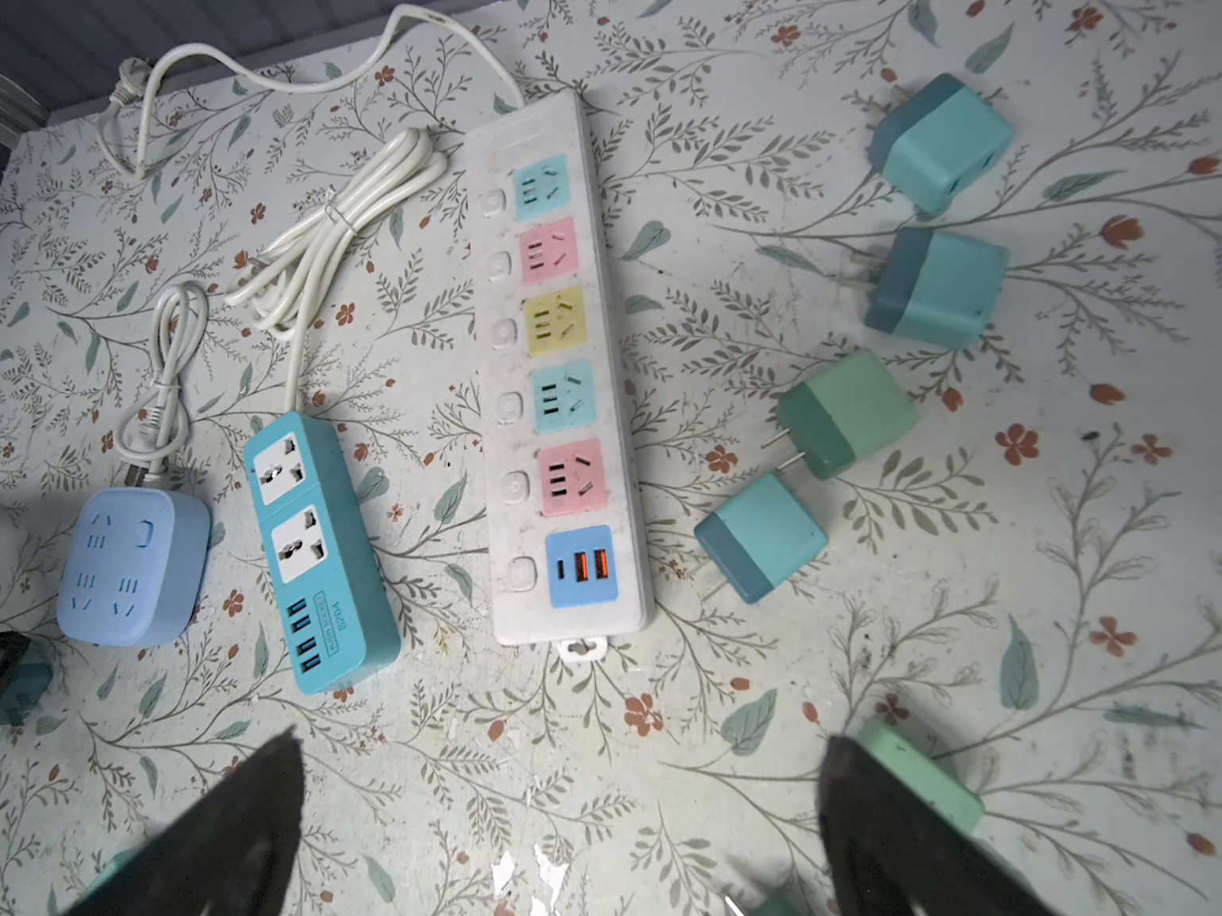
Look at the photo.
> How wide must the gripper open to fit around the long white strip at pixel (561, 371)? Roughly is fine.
Approx. 3 in
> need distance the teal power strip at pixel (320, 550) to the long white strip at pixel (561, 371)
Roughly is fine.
Approx. 7 in
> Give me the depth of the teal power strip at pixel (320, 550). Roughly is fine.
Approx. 12 in
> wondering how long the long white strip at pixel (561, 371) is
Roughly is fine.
Approx. 12 in
